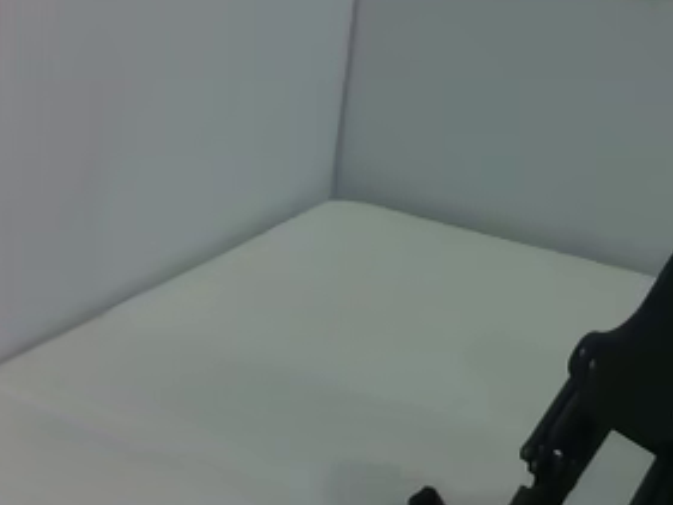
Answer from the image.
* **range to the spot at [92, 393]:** 0.67m
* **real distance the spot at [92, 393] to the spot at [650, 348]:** 0.29m
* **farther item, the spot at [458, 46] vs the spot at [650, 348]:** the spot at [458, 46]
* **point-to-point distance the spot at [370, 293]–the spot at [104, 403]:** 0.22m
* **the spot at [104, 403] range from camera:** 0.67m
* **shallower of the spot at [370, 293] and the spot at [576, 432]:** the spot at [576, 432]
